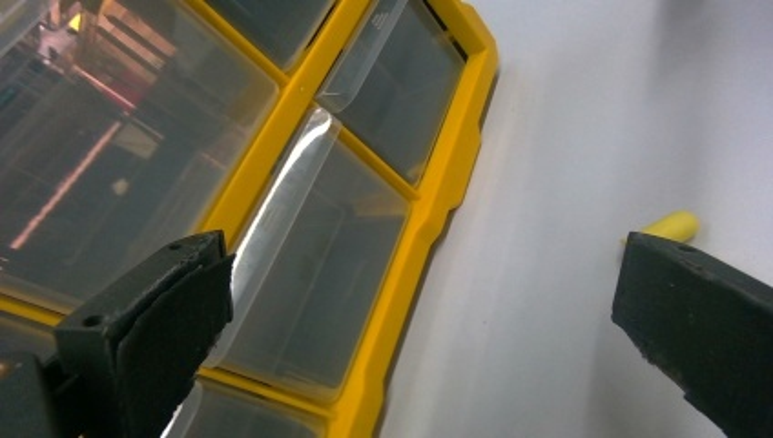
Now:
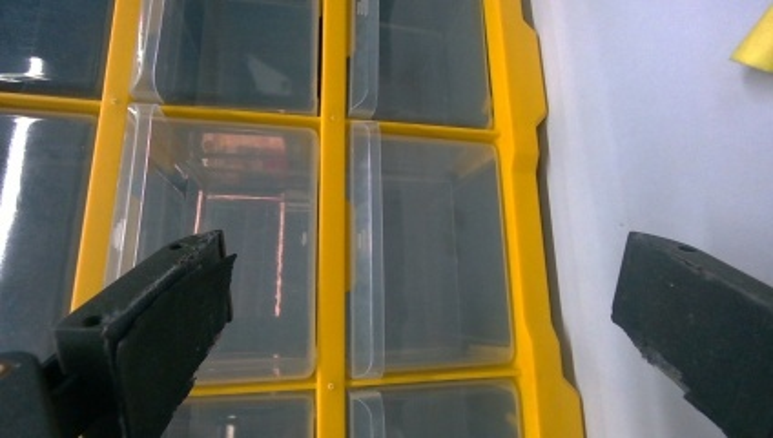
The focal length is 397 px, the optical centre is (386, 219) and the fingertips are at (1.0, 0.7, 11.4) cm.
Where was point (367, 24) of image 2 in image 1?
[376, 36]
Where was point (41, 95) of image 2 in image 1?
out of view
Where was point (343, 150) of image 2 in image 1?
[295, 123]
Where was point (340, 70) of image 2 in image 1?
[330, 54]
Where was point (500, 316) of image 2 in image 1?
[339, 356]
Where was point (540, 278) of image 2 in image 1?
[393, 336]
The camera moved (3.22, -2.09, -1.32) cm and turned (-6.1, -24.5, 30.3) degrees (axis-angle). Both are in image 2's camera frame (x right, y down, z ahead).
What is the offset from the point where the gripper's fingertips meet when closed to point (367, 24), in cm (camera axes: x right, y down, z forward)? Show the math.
Same point in image 1: (376, 36)
Lens distortion: small
Corrected for the turn = (376, 36) rotated by (6.1, 24.5, -30.3) degrees = (435, -36)
Shift in x = 435 - 367 = 68 px
Pixels from centre = 435 - 386 = 49 px
Depth = (focal length * move right - pixels from centre * move ahead) / shift = (397 * 3.22 - 49 * (-1.32)) / 68 = (1278.34 - (-64.68)) / 68 = 1343.02 / 68 = 19.8 cm
Right of the camera = (x - centre x) * depth / focal length = (367 - 386) * 19.8 / 397 = -0.9 cm
Down from the camera = (y - centre y) * depth / focal length = (24 - 219) * 19.8 / 397 = -9.7 cm
Offset = (right, down, depth) - fingertips = (-0.9, -9.7, 19.8) - (1.0, 0.7, 11.4) = (-1.9, -10.4, 8.4) cm
Between the fingers? no
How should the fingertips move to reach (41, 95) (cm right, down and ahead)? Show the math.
Same point in image 1: out of view, so can't triangulate
Depth ~ 17.1 cm
Right of the camera ~ -15.1 cm
Down from the camera ~ -5.4 cm
Offset = (right, down, depth) - fingertips = (-15.1, -5.4, 17.1) - (1.0, 0.7, 11.4) = (-16.1, -6.1, 5.7) cm
Between the fingers? no
